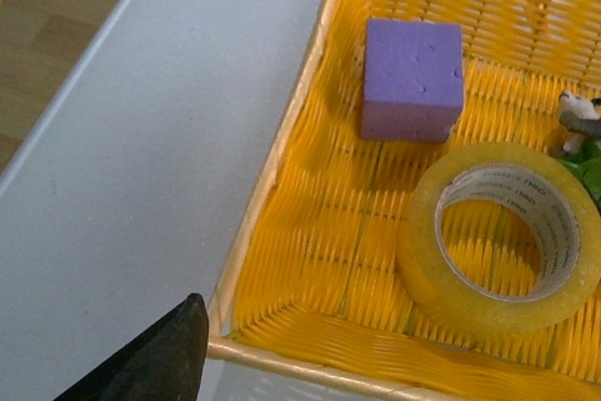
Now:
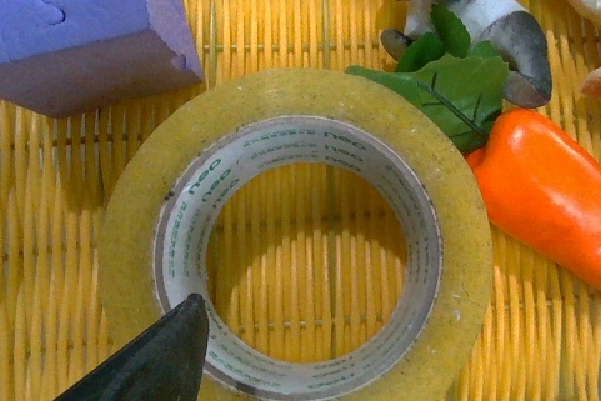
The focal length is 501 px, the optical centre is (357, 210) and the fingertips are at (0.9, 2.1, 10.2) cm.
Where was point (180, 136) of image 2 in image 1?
[460, 158]
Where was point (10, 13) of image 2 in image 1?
[401, 82]
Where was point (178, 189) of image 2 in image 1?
[454, 181]
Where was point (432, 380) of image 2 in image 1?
[564, 309]
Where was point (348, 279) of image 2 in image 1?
[502, 271]
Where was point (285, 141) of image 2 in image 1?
[498, 181]
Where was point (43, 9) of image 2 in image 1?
[416, 85]
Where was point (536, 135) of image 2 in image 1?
out of view
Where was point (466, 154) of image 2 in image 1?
[598, 211]
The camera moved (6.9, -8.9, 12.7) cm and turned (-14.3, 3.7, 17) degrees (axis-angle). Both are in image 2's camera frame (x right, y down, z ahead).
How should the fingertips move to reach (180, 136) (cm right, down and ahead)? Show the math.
Same point in image 1: (460, 158)
Lens distortion: small
With the camera's turn undone = (460, 158) rotated by (14.3, -3.7, -17) degrees = (393, 3)
Shift in x = 393 − 180 = 213 px
Pixels from centre = 393 − 357 = 36 px
Depth = (focal length × move right − pixels from centre × move ahead) ÷ shift = (501 × 6.9 − 36 × 12.7) ÷ 213 = (3456.9 − 457.2) ÷ 213 = 2999.7 ÷ 213 = 14.1 cm
Right of the camera = (x − centre x) × depth ÷ focal length = (180 − 357) × 14.1 ÷ 501 = -5.0 cm
Down from the camera = (y − centre y) × depth ÷ focal length = (136 − 210) × 14.1 ÷ 501 = -2.1 cm
From the fingertips = (right, down, depth) − fingertips = (-5.0, -2.1, 14.1) − (0.9, 2.1, 10.2) = (-5.9, -4.2, 3.9) cm
Is that point where the fingertips would close? no
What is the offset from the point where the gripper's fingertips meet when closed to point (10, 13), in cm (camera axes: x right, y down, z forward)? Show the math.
Same point in image 1: (401, 82)
Lens distortion: small
With the camera's turn undone = (401, 82) rotated by (14.3, -3.7, -17) degrees = (309, -65)
Shift in x = 309 − 10 = 299 px
Pixels from centre = 309 − 357 = -48 px
Depth = (focal length × move right − pixels from centre × move ahead) ÷ shift = (501 × 6.9 − (-48) × 12.7) ÷ 299 = (3456.9 − (-609.6)) ÷ 299 = 4066.5 ÷ 299 = 13.6 cm
Right of the camera ≈ -9.6 cm
Down from the camera ≈ -5.4 cm
From the fingertips = (right, down, depth) − fingertips = (-9.6, -5.4, 13.6) − (0.9, 2.1, 10.2) = (-10.5, -7.5, 3.4) cm
Is that point where the fingertips would close? no
